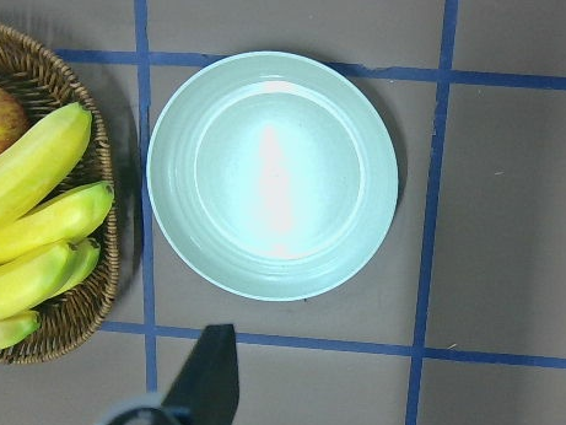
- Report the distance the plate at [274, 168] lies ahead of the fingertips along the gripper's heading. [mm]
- About 305 millimeters
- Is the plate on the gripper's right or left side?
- Left
